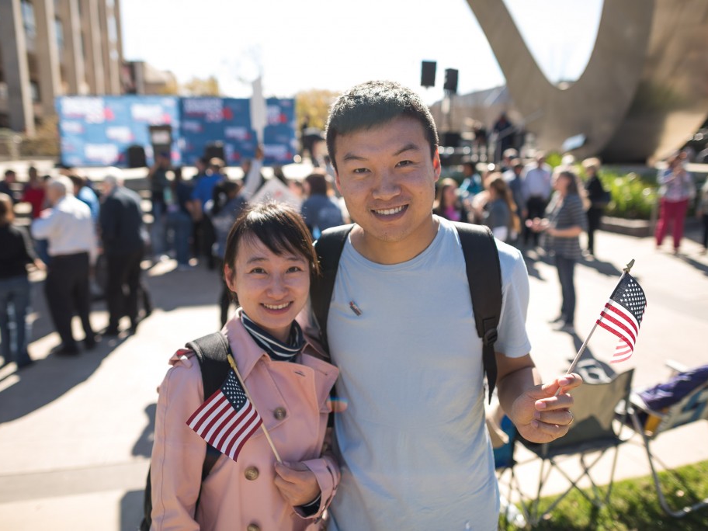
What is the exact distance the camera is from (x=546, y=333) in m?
6.59

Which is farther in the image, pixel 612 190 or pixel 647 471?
pixel 612 190

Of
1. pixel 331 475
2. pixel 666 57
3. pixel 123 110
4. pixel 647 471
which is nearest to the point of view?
pixel 331 475

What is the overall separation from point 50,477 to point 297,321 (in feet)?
10.4

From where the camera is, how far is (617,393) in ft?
10.5

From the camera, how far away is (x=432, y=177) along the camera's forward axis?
5.22 ft

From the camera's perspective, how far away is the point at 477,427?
66.3 inches

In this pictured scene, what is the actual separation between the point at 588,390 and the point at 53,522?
3.48 meters

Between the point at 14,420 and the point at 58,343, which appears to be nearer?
the point at 14,420

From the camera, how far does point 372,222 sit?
5.05 feet

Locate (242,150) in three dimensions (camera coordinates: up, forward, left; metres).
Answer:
(4.43, 19.83, 4.31)

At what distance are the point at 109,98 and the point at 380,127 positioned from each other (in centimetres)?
2003

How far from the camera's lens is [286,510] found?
1.64m

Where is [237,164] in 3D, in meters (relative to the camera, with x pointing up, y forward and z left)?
(4.05, 20.66, 4.67)

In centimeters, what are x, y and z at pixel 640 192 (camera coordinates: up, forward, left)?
(183, 1282, -712)

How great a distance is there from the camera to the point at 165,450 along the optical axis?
4.93 ft

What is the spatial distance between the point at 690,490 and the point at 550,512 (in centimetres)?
109

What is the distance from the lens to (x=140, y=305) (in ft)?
26.3

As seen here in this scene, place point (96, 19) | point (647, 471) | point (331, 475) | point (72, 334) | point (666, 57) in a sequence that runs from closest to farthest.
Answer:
1. point (331, 475)
2. point (647, 471)
3. point (72, 334)
4. point (666, 57)
5. point (96, 19)

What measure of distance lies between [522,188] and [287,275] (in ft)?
34.1

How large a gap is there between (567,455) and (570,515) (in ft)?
1.29

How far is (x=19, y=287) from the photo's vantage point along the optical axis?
5.58 metres

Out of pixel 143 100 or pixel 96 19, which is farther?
pixel 96 19
